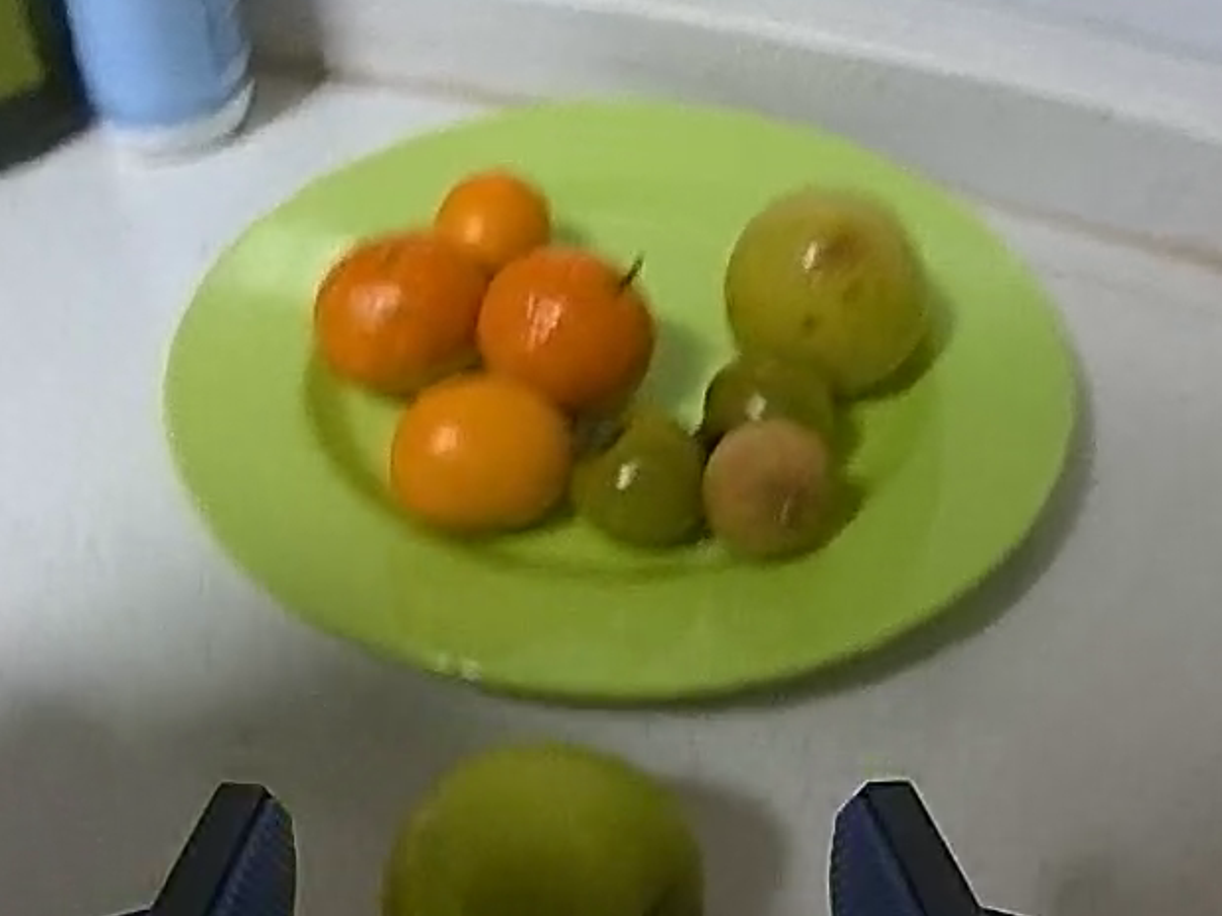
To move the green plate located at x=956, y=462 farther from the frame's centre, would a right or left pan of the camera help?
left

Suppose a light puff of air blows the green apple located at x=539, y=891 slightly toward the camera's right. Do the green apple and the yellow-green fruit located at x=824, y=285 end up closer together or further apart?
closer together

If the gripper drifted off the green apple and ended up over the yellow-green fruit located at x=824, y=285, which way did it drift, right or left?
right

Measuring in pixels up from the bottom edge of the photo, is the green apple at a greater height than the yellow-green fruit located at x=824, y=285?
no

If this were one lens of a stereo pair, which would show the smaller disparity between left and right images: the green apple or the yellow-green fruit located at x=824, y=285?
the yellow-green fruit

